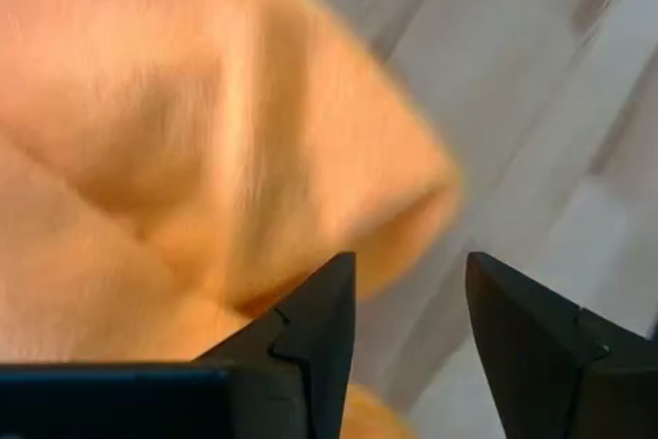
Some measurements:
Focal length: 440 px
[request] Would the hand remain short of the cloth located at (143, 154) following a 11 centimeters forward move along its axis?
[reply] No
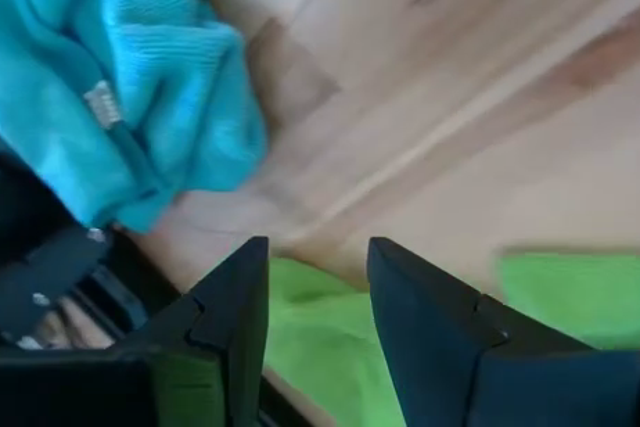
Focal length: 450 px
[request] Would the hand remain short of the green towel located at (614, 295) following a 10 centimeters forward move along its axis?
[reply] No
